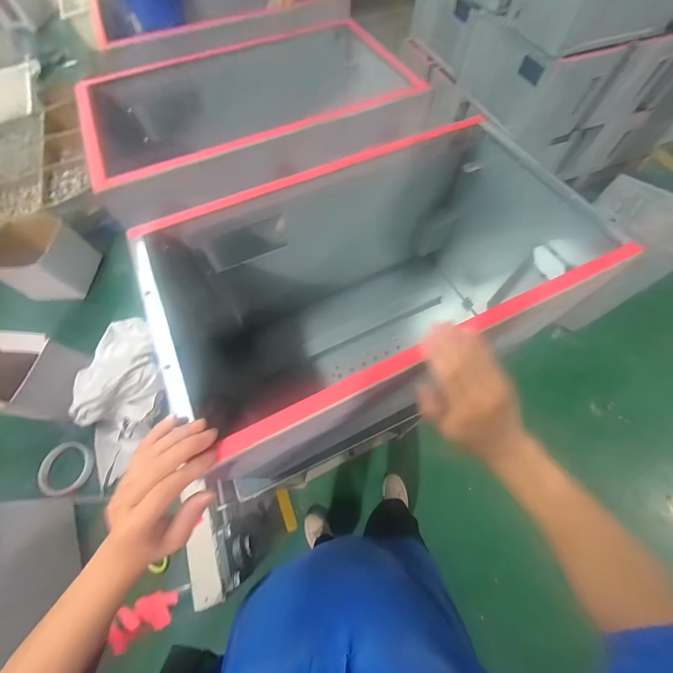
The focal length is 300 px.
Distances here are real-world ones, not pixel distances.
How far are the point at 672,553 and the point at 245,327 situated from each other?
1.777 meters

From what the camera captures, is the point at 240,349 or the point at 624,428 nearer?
the point at 240,349

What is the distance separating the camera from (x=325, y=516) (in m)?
1.132

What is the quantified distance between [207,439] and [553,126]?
6.109ft

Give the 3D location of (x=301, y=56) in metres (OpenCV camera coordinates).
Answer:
(-0.087, -0.691, 0.733)

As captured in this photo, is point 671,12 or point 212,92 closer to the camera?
point 212,92

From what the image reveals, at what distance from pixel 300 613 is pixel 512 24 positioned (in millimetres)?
1854

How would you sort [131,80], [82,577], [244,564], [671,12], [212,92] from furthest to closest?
[671,12] → [212,92] → [131,80] → [244,564] → [82,577]

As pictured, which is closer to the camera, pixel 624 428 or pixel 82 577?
pixel 82 577

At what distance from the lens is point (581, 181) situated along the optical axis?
1.753 meters

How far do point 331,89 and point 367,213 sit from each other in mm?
517

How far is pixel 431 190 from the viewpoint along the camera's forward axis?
1.793ft

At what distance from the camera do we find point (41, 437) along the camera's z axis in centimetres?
60.9

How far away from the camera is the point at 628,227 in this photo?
1.037 meters

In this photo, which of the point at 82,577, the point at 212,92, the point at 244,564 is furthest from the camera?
the point at 212,92

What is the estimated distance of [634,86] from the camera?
127.8cm

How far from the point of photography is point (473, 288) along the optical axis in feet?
2.279

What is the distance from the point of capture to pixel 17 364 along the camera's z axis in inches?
22.54

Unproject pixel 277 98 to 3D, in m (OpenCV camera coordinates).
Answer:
(-0.150, -0.605, 0.756)

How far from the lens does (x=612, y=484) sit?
123.3 centimetres

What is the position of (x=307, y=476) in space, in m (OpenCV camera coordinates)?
(-0.104, 0.506, 1.074)

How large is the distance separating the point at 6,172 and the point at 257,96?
0.654m

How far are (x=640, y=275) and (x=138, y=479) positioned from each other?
1.545 meters
